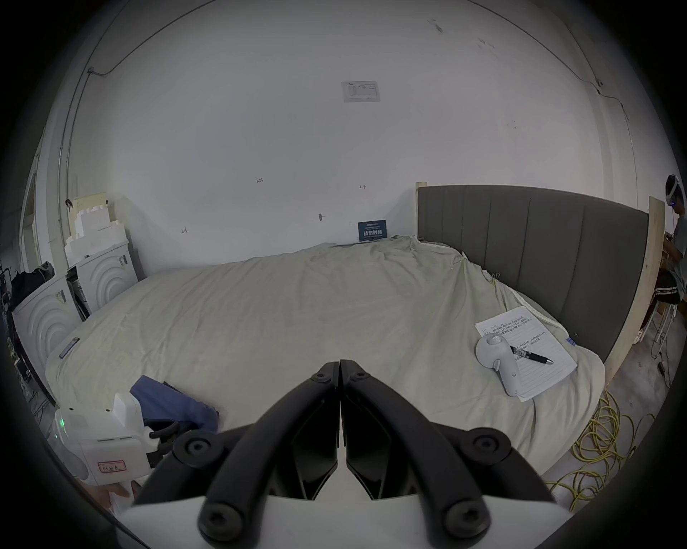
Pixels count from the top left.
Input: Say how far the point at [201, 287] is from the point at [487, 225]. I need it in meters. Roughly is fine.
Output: 1.14 meters
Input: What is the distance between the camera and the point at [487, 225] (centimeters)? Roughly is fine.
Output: 53 centimeters
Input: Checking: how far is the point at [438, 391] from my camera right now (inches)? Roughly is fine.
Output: 11 inches
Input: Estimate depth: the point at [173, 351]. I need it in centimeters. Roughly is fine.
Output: 38 centimeters
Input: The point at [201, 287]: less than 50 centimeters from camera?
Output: Nope
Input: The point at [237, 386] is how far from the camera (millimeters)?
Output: 314 millimeters
